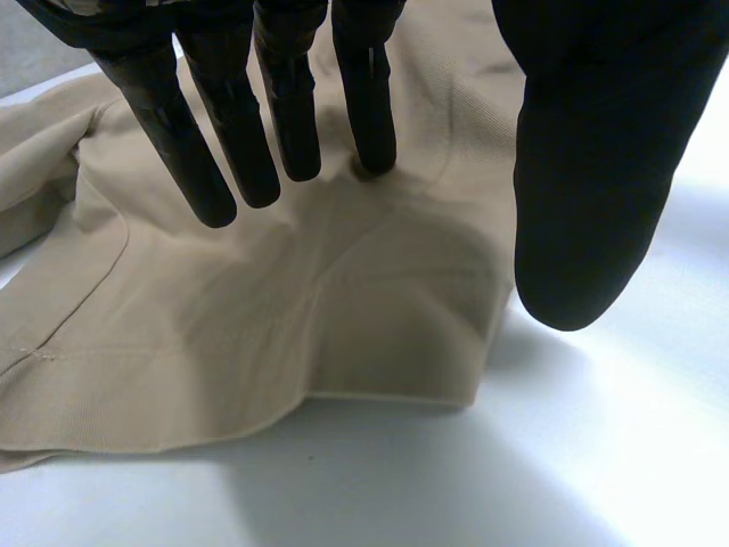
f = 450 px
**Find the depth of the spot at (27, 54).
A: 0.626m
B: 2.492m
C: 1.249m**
A

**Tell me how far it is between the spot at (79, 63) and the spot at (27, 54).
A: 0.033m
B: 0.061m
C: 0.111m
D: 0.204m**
B

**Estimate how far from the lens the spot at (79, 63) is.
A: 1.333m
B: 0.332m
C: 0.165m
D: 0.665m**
D

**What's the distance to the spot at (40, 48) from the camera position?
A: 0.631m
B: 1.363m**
A

